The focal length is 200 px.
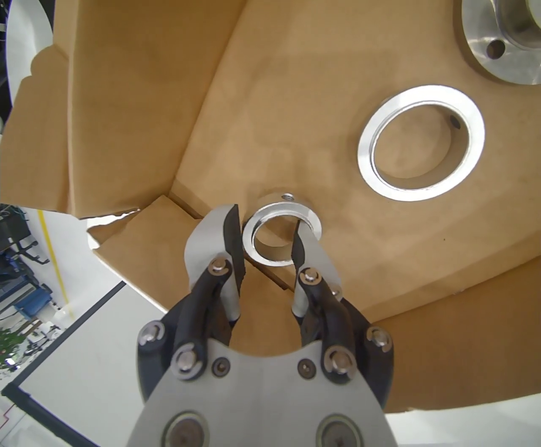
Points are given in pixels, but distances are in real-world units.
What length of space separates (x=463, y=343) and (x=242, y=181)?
0.166 metres

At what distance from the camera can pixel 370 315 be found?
16.1 cm

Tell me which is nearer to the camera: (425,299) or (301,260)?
(301,260)

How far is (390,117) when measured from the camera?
8.2cm

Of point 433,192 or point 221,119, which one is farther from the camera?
point 221,119

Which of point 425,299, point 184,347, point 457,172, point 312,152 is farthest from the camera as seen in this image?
point 425,299

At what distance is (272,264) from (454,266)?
11.2cm

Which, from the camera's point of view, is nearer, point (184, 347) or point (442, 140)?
point (184, 347)

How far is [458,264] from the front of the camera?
11.5cm

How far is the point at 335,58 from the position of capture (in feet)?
0.289

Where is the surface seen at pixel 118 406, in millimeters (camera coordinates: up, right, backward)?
(-380, -307, -389)

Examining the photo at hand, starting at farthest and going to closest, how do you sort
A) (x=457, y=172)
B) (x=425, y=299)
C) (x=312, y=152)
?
(x=425, y=299), (x=312, y=152), (x=457, y=172)

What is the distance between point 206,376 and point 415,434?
1.425 feet

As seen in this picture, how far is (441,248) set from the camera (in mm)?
114

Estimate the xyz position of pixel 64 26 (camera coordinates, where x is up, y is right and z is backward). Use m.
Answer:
(0.220, -0.219, -0.187)

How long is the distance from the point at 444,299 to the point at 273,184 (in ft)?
0.458

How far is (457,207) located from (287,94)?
0.106 m

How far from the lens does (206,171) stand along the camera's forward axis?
14.4cm

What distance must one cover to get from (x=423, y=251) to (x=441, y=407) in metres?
0.086

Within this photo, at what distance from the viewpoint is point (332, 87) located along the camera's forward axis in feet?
0.310

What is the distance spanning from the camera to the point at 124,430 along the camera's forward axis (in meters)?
0.373

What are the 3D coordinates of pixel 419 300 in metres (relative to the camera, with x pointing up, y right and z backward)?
(-0.053, 0.111, -0.138)

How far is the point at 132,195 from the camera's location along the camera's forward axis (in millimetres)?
143
